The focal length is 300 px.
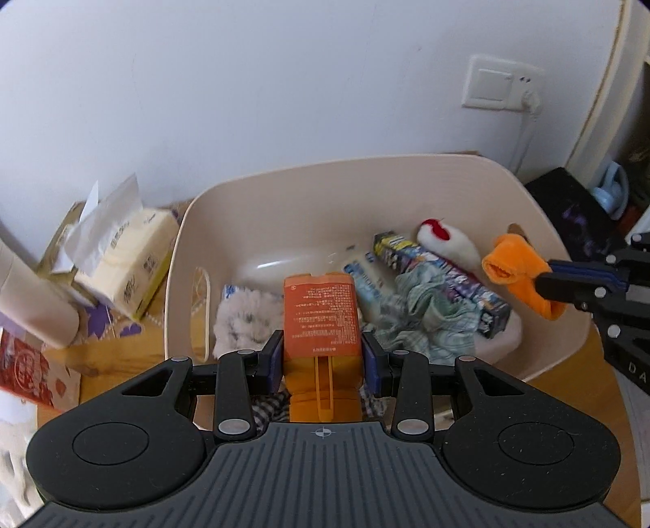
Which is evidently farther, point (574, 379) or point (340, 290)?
point (574, 379)

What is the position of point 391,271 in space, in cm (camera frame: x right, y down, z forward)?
(6.7, 0.3, 29.7)

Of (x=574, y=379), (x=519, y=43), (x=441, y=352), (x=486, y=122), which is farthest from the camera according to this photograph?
(x=486, y=122)

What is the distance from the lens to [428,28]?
27.1 centimetres

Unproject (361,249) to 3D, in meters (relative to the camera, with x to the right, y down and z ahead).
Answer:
(0.040, -0.020, 0.322)

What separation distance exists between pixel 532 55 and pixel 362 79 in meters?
0.302

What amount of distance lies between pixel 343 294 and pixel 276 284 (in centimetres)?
18.9

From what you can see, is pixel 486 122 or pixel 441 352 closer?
pixel 441 352

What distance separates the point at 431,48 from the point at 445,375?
392 millimetres

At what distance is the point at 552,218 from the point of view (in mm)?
443

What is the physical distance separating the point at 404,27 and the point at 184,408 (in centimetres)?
40.8

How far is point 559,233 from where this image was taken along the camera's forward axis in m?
0.425

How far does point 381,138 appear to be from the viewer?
40.7 centimetres

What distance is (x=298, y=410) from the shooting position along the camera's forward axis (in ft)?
0.394

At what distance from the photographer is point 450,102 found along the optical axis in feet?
1.223

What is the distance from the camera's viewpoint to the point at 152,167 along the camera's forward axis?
0.346 metres

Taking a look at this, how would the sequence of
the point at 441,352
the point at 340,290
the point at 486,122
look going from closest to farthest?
the point at 340,290 < the point at 441,352 < the point at 486,122

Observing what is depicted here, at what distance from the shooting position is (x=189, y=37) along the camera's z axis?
0.228m

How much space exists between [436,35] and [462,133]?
0.182m

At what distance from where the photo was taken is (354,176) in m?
0.264

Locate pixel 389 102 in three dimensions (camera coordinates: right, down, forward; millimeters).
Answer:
(88, -224, 360)

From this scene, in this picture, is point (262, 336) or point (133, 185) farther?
point (133, 185)

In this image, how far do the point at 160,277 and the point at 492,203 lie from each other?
37.5 centimetres
